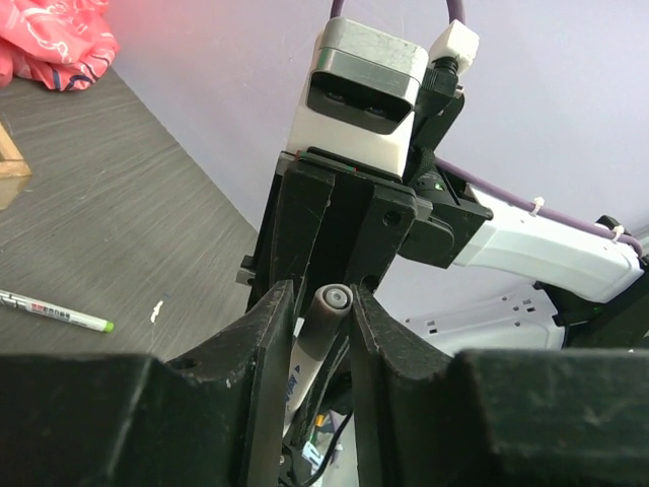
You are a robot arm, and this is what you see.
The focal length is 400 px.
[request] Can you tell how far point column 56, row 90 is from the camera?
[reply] 47.3 centimeters
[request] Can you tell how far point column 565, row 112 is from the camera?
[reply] 58.1 centimeters
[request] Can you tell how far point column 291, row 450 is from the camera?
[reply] 44.5 centimeters
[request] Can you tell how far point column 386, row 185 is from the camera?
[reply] 18.1 centimeters
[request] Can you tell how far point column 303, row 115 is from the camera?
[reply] 18.4 centimeters
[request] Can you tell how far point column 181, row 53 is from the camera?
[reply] 62.0 centimeters
